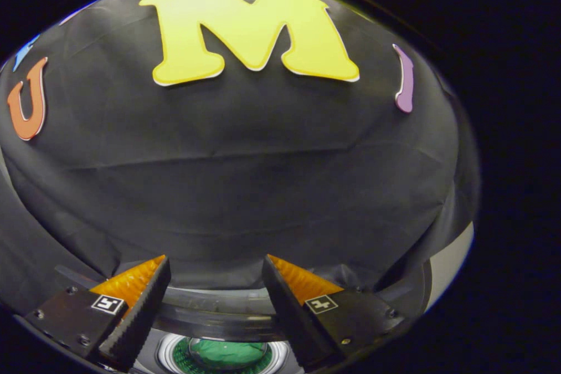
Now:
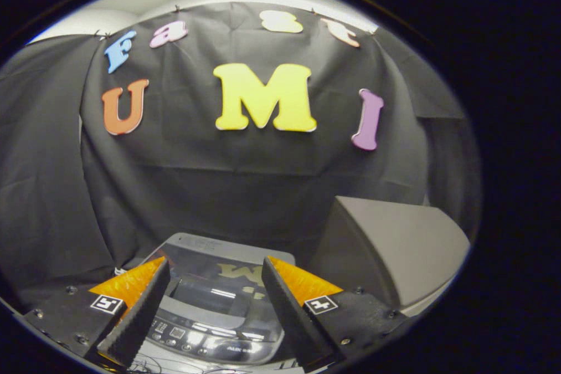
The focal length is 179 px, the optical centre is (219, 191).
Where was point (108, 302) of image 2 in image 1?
on the gripper
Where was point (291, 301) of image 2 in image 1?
on the gripper
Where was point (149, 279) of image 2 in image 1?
on the gripper
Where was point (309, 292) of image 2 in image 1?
on the gripper
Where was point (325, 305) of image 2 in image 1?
on the gripper
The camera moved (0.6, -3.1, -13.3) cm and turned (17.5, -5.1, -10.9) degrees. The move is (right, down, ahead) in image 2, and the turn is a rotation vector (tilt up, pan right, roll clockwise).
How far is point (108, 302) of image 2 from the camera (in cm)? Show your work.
Match in image 1: it moves with the camera, so can't triangulate
Depth ≈ 6.1 cm
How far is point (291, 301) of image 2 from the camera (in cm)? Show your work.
Match in image 1: it moves with the camera, so can't triangulate
Depth ≈ 7.8 cm
